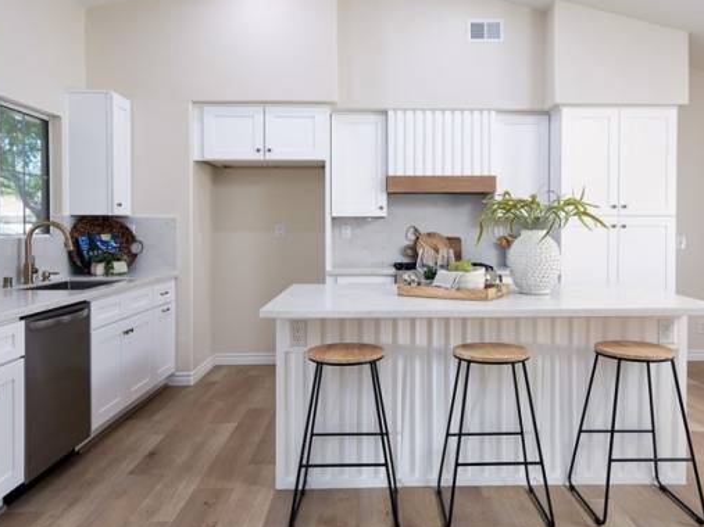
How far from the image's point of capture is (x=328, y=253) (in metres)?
4.72

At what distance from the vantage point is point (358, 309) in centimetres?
238

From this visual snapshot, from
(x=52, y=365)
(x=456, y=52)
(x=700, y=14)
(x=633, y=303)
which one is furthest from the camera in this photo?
(x=456, y=52)

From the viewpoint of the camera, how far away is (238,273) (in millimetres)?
5276

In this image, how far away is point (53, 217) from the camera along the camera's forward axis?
4.27 m

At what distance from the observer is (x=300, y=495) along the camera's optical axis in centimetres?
262

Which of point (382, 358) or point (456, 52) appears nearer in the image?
point (382, 358)

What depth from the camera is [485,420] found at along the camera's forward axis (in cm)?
267

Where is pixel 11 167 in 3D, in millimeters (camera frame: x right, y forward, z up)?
(-2097, 3897, 608)

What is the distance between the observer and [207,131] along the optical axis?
4677mm

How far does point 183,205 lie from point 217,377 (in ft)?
4.64

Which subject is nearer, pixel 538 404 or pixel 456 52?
pixel 538 404

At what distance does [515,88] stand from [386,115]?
3.52ft

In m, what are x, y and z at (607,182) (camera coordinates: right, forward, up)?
(1.98, 4.25, 0.63)

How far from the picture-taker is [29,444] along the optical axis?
2.76 m

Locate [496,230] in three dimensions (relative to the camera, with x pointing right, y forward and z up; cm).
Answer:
(124, 480, 28)

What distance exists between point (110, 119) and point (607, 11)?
3.77m

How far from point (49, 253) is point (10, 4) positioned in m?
1.54

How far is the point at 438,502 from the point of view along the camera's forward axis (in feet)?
8.40

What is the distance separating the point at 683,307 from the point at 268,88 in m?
3.41

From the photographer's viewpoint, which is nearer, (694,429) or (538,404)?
(538,404)

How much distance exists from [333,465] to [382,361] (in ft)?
1.70

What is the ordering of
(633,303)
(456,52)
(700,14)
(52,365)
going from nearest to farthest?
(633,303)
(52,365)
(700,14)
(456,52)
